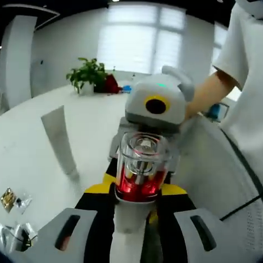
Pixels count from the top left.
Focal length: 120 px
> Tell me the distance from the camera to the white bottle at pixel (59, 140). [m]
Approximately 0.2 m
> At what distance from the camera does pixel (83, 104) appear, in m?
Approximately 0.7 m
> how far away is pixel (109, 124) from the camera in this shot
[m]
Approximately 0.5 m
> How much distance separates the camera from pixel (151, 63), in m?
Approximately 2.1 m
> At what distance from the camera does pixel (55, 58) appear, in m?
Approximately 2.1 m
